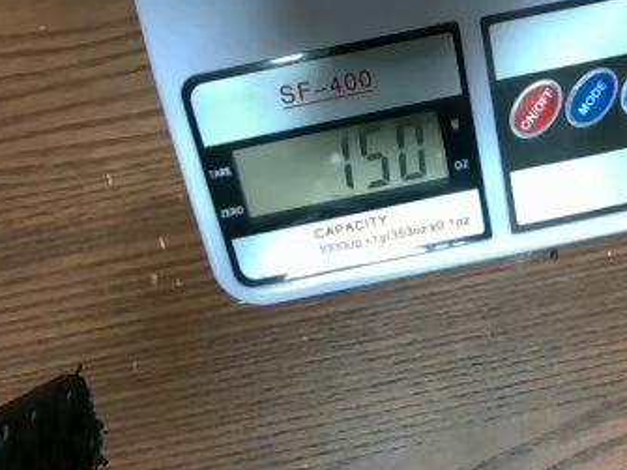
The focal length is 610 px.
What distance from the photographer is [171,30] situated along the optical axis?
0.478 ft

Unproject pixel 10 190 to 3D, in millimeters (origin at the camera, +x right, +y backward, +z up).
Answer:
(-84, -182, 13)

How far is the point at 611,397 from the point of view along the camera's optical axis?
0.588 ft

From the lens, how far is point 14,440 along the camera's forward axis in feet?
0.274

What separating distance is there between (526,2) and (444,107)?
0.104 feet

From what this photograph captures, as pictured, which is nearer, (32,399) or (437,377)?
(32,399)

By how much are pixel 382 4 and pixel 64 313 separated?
126 millimetres

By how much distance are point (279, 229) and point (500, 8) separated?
0.255ft

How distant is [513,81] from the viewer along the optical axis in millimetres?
143

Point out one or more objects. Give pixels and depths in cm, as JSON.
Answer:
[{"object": "scale", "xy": [474, 141], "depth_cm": 14.9}]

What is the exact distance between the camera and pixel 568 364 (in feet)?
0.584

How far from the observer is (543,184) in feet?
0.495

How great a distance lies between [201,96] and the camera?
15.0cm

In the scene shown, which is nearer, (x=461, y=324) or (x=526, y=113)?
(x=526, y=113)

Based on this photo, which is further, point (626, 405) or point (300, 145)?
point (626, 405)

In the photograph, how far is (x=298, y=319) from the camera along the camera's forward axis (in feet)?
0.601

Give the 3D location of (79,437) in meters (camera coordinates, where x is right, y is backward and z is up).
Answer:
(-0.035, -0.099, -0.030)

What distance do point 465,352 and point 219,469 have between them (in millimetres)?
83
